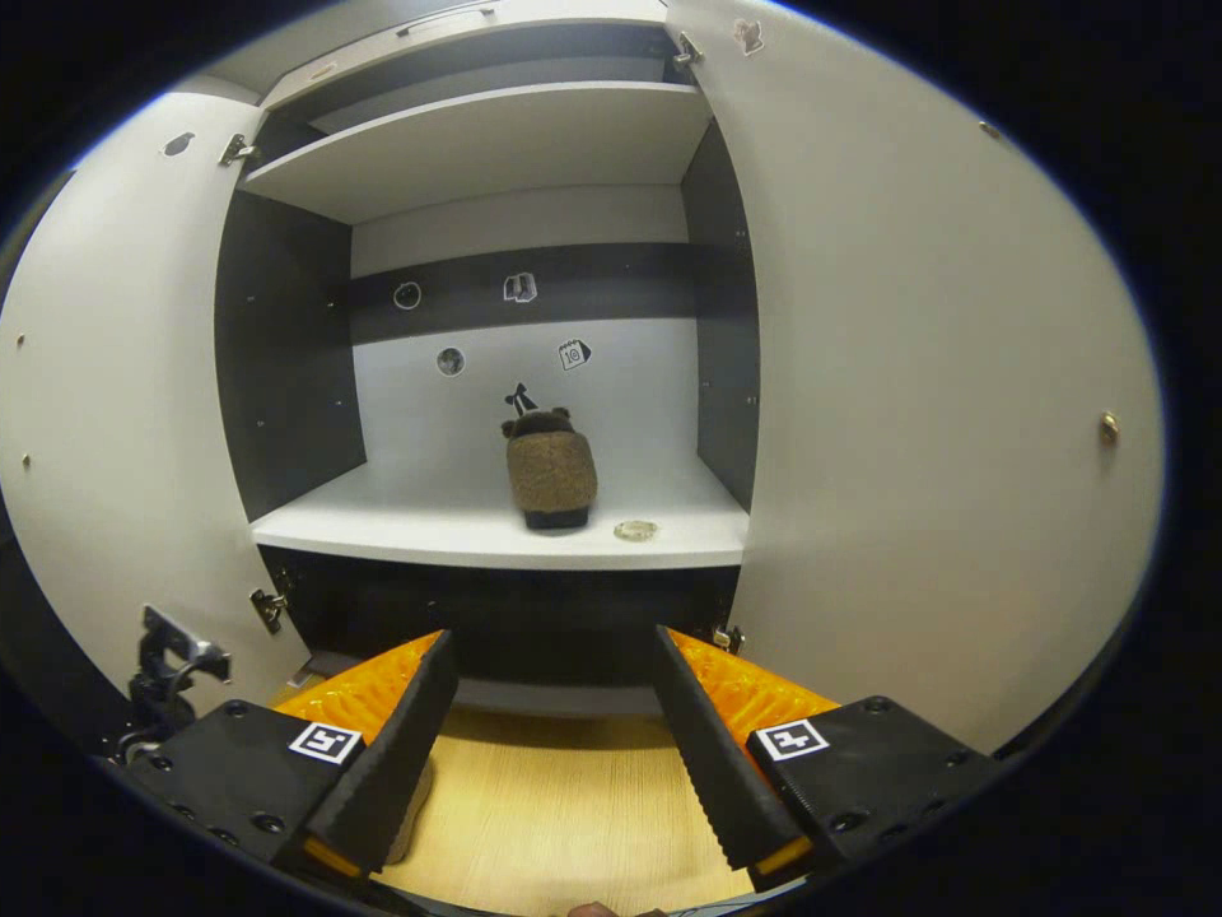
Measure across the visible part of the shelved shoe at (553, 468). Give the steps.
Physical span: about 6.6 cm
Edges: (507, 475), (593, 463)
Span in the image = sqrt((593 - 507)^2 + (475 - 463)^2) = 87 px
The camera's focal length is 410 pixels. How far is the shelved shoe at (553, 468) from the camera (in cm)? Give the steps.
Distance = focal length * physical span / span in the image = 410 * 6.6 / 87 = 31.1 cm
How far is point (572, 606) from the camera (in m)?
0.50
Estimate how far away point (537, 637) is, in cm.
44.6
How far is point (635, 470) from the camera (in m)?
0.47
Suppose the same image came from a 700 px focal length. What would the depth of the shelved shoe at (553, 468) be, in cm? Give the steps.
Distance = focal length * physical span / span in the image = 700 * 6.6 / 87 = 53.1 cm
